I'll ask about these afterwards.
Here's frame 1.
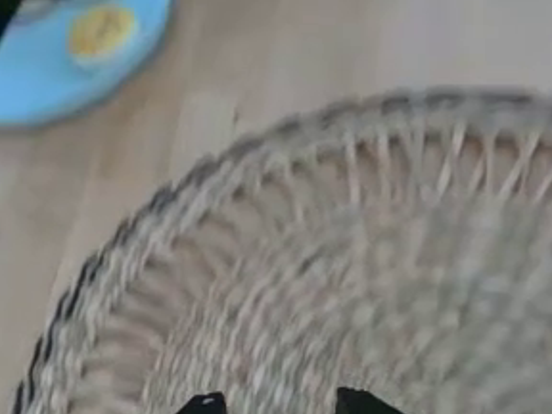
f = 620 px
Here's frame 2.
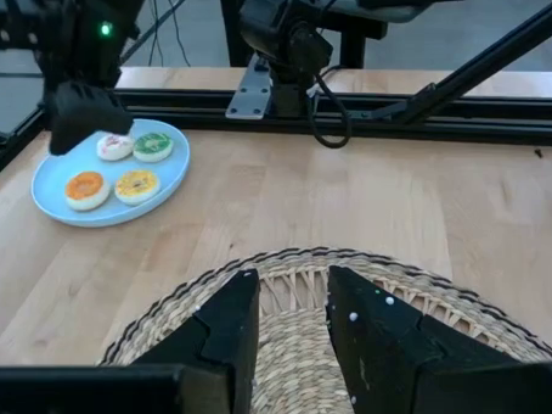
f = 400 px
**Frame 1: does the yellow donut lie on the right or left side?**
Left

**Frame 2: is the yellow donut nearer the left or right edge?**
Left

